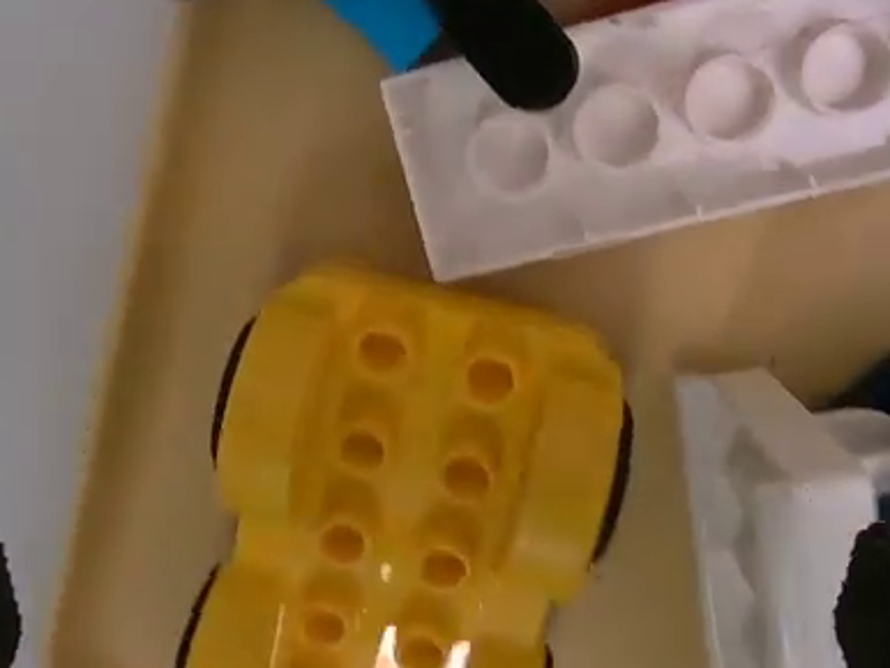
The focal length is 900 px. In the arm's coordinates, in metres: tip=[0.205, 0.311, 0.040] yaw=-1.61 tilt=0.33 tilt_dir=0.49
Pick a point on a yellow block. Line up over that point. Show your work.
Yellow block: at (418, 452)
Spot straight below the gripper: (476, 435)
Gap right in the picture ≈ -0.009 m
Gap up in the picture ≈ -0.004 m
Picture right, in the arm's axes = (cos(yaw), sin(yaw)) = (cos(-1.61), sin(-1.61)) = (-0.039, -0.999)
Picture up, in the arm's axes = (-sin(yaw), cos(yaw)) = (0.999, -0.039)
Move = gap right * picture right + gap up * picture up = -0.009 * (-0.039, -0.999) + (-0.004) * (0.999, -0.039) = (-0.004, 0.009) m
Target = tip + move = (0.205, 0.311) + (-0.004, 0.009) = (0.201, 0.320) m
Length of the move = sqrt((-0.004)^2 + 0.009^2) = 0.010 m
Lined up to begin with (within 0.02 m)? 0.010 < 0.02, so yes
